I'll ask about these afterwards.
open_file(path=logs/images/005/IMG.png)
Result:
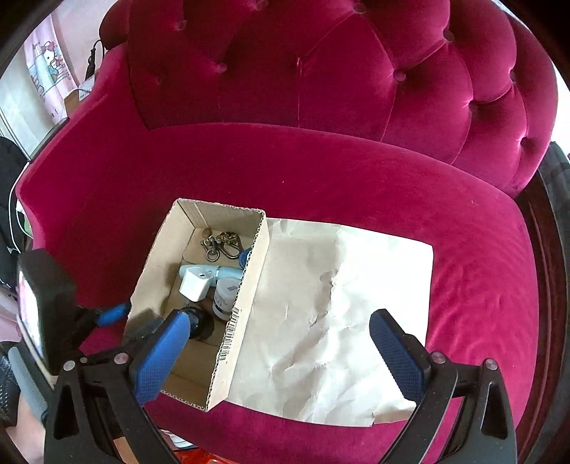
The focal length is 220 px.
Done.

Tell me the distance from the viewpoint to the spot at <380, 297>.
247 mm.

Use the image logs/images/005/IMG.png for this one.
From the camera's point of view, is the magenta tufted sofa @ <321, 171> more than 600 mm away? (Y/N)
N.

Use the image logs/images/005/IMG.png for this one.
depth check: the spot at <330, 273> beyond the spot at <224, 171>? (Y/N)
N.

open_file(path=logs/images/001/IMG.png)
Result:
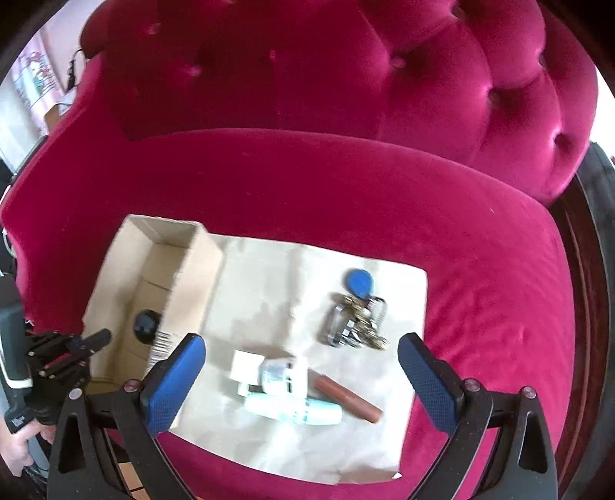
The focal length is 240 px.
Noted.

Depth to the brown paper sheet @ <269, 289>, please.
250 mm.

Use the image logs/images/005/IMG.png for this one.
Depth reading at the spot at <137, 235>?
307 mm.

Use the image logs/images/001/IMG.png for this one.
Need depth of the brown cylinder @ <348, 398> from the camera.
193 mm.

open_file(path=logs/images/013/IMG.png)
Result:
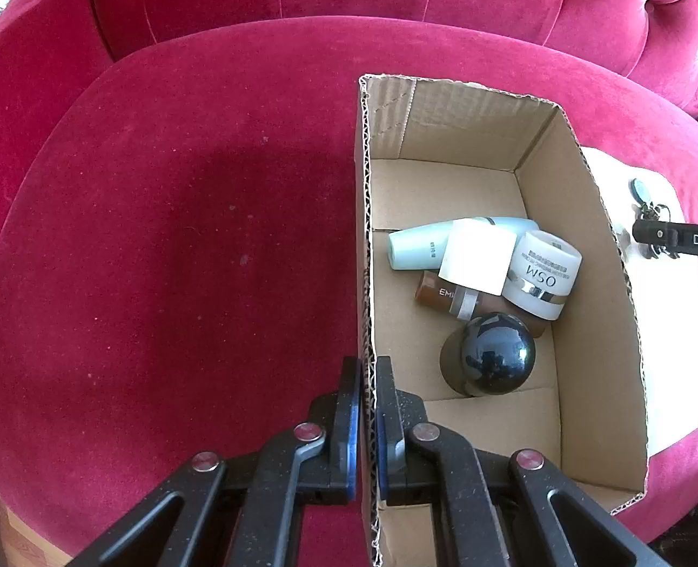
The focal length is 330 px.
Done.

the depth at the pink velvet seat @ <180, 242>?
187 mm.

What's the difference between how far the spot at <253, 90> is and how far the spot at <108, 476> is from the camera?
107 mm.

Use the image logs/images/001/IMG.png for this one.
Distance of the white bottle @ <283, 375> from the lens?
188 mm.

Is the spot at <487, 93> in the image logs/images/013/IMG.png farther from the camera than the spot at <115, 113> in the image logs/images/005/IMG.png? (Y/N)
N.

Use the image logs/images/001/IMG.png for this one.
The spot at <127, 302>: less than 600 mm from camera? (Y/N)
Y.

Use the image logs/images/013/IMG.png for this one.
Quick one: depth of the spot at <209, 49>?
275 mm.

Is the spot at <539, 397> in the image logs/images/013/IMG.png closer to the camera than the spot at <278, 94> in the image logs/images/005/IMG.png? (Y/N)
Y.

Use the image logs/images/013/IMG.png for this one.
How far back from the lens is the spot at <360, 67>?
251 mm.

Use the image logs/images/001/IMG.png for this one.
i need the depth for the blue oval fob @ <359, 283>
243 mm.

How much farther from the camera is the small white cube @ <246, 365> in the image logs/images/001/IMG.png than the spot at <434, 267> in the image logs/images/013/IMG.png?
37 mm.

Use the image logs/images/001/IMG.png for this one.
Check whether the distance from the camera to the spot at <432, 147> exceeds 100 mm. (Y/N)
Y.

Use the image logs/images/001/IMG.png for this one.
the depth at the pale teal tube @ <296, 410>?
184 mm.

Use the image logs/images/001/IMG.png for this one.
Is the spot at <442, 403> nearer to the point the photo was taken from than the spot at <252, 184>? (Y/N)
Y.

